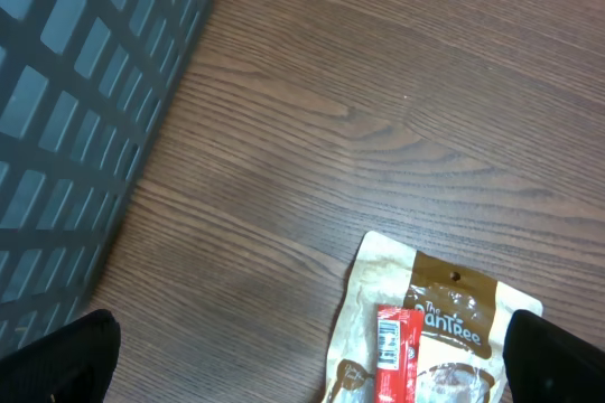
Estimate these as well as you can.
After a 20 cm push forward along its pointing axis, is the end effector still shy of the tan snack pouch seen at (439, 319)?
no
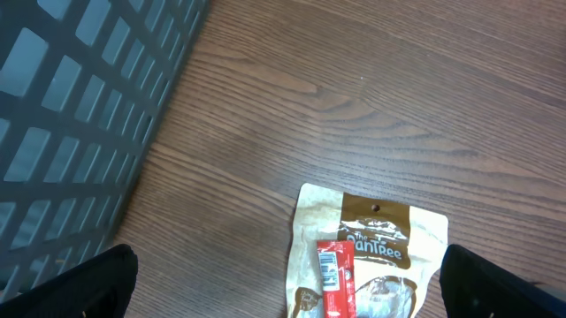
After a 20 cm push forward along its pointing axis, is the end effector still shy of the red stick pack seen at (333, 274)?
no
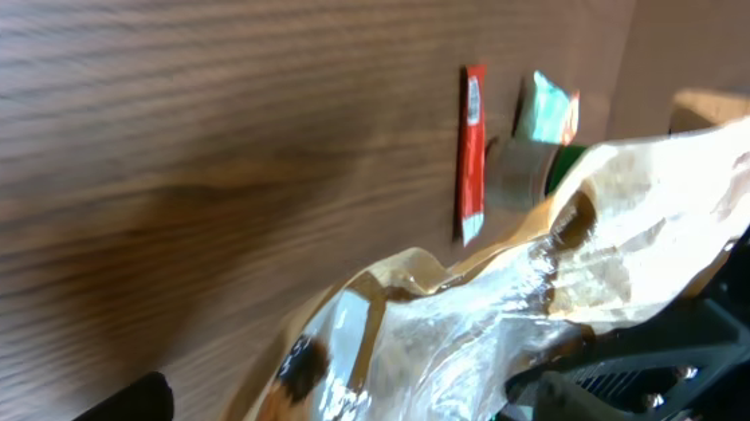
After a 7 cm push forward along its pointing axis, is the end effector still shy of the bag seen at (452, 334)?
no
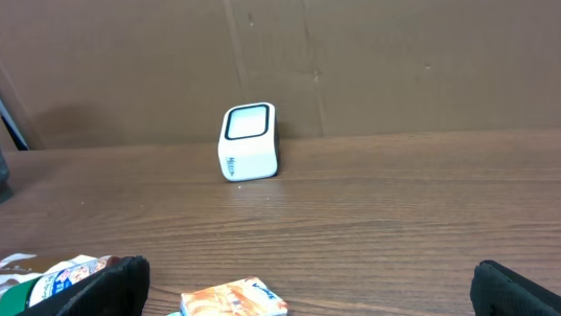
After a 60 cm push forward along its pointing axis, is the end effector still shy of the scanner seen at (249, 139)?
no
